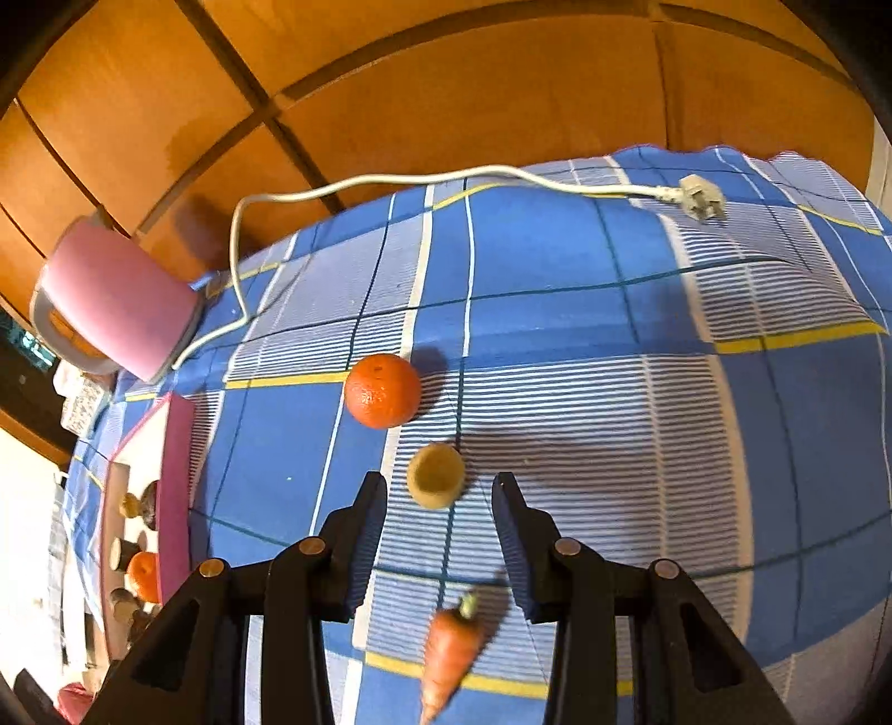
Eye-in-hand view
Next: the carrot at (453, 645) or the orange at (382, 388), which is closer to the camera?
the carrot

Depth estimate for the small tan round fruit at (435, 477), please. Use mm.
about 142 mm

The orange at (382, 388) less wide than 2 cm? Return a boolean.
false

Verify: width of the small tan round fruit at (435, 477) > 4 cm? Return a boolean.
false

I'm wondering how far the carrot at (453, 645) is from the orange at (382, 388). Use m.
about 0.116 m

